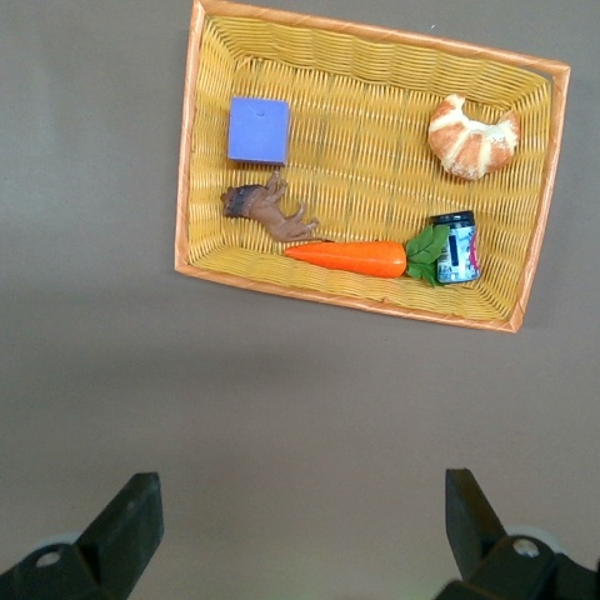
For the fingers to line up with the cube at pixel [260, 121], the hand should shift 65 mm left.
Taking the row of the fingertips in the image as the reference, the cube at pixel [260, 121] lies above it.
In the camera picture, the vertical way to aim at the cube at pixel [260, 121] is up.
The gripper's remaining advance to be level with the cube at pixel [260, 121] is 365 mm.
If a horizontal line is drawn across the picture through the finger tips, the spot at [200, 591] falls below it.
